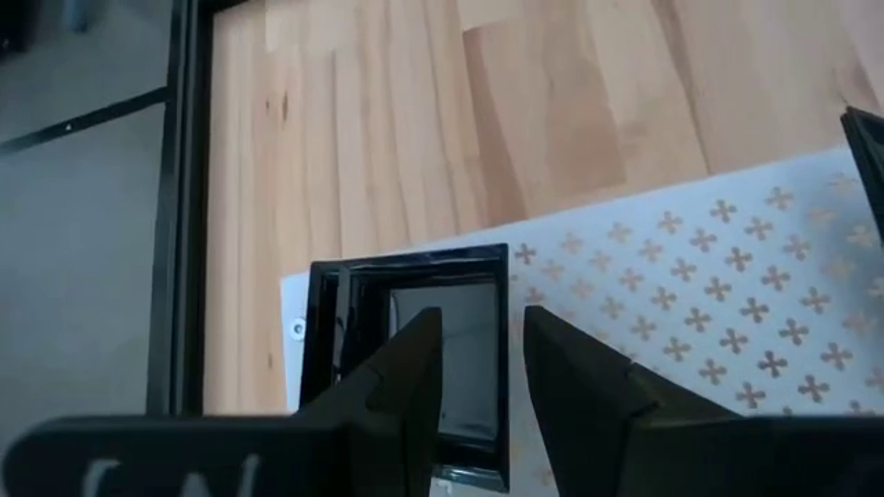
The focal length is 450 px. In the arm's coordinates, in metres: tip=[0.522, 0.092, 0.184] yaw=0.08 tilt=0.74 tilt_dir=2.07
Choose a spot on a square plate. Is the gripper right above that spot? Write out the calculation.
Square plate: pixel (471, 362)
Where the gripper would land: (506, 340)
Gap right in the image ≈ -0.012 m
Gap up in the image ≈ -0.006 m
Image right, in the arm's axes = (cos(yaw), sin(yaw)) = (cos(0.08), sin(0.08)) = (0.997, 0.080)
Image up, in the arm's axes = (-sin(yaw), cos(yaw)) = (-0.080, 0.997)
Move = gap right × image right + gap up × image up = -0.012 × (0.997, 0.080) + (-0.006) × (-0.080, 0.997) = (-0.011, -0.007) m
Target = tip + move = (0.522, 0.092) + (-0.011, -0.007) = (0.511, 0.085) m
Length of the move = √((-0.011)² + (-0.007)²) = 0.013 m
Lined up (within 0.02 m)? 0.013 < 0.02, so yes
